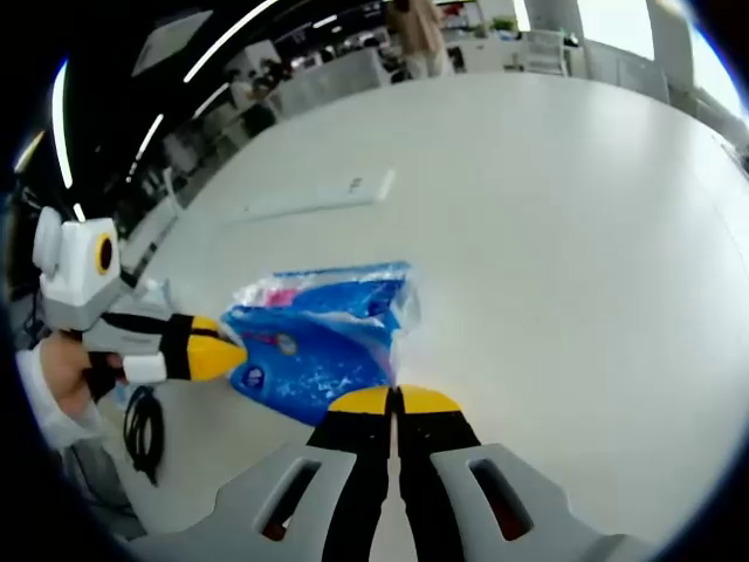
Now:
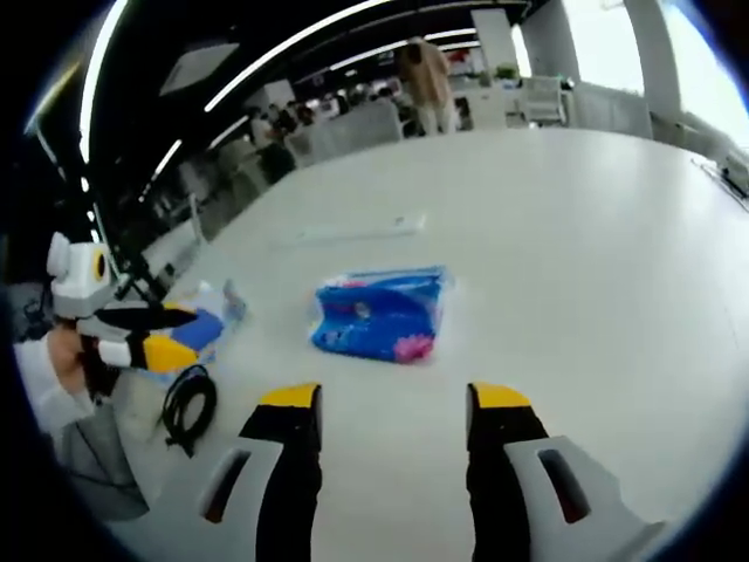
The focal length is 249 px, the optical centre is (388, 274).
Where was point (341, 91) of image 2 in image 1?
[328, 48]
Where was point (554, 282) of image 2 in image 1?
[590, 304]
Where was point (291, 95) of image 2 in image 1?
[274, 54]
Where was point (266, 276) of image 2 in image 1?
[207, 269]
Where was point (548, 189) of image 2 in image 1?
[569, 143]
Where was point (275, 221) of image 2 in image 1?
[231, 193]
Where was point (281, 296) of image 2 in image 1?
[215, 299]
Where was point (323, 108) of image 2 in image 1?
[306, 63]
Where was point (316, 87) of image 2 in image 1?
[298, 44]
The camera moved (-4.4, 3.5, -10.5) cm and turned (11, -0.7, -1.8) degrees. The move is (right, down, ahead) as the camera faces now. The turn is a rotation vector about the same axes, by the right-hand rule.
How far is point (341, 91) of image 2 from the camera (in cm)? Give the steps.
Match in image 1: (328, 48)
Lens distortion: too large to triangulate
Depth by eye ≈ 273.9 cm
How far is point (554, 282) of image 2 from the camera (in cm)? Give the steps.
Match in image 1: (590, 304)
Lens distortion: too large to triangulate
Depth by eye ≈ 21.4 cm
